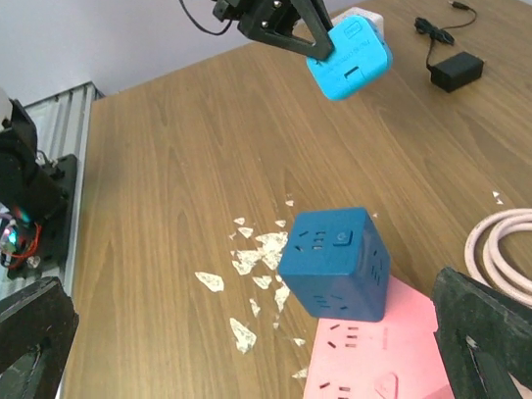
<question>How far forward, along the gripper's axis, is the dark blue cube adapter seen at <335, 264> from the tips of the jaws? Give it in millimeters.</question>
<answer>Approx. 126 mm.</answer>
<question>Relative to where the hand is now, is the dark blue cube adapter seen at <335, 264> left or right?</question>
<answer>Right.</answer>
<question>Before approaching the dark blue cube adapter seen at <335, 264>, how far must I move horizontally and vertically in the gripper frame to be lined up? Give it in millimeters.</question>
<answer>Right 55 mm and down 98 mm.</answer>
